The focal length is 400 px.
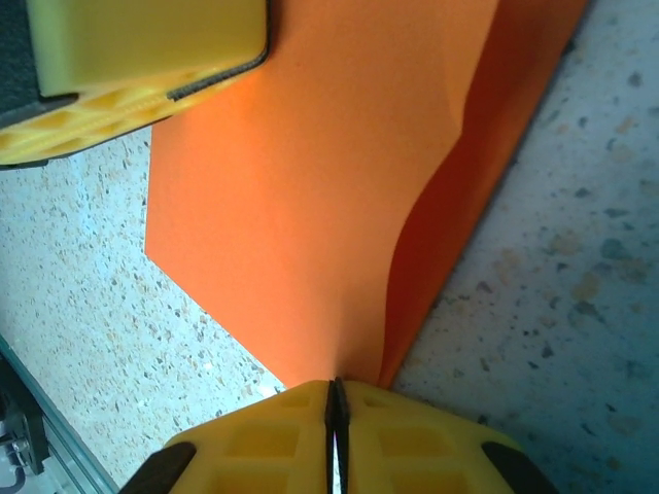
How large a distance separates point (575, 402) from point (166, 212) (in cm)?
11.3

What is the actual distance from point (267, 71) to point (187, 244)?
5.9cm

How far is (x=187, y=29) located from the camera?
65 mm

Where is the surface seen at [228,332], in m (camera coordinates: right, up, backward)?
(-0.030, -0.024, -0.118)

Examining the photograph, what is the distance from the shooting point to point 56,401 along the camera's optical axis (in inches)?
10.48

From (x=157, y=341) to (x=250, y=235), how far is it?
3.01 inches

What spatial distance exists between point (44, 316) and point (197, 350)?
16.4 centimetres

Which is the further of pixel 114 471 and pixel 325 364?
pixel 114 471

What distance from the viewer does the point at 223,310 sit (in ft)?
0.380

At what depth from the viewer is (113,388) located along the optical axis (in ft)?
0.625

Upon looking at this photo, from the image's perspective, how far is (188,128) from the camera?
10.6cm

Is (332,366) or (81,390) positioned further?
(81,390)

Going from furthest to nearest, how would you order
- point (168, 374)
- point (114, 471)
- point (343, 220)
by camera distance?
1. point (114, 471)
2. point (168, 374)
3. point (343, 220)

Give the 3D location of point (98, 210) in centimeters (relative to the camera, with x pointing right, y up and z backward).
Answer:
(-9.0, 1.6, -15.5)

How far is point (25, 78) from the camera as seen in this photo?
5.6 cm

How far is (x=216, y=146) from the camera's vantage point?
10.0 cm

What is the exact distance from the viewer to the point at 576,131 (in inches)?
2.13
